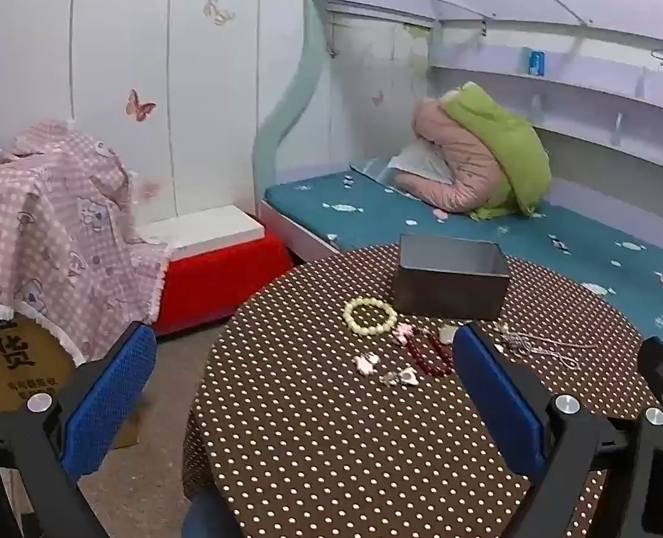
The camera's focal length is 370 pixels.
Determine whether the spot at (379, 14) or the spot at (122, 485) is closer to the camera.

The spot at (122, 485)

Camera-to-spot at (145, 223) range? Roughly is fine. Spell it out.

One hundred forty-one centimetres

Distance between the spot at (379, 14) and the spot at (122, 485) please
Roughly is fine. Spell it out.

Two hundred twenty-six centimetres

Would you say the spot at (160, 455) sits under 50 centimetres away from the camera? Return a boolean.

False

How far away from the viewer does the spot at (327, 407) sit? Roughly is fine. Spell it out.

Thirty-three centimetres

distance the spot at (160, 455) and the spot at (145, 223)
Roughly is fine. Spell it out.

Ninety-five centimetres

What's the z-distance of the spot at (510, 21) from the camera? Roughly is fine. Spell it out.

One hundred forty-four centimetres

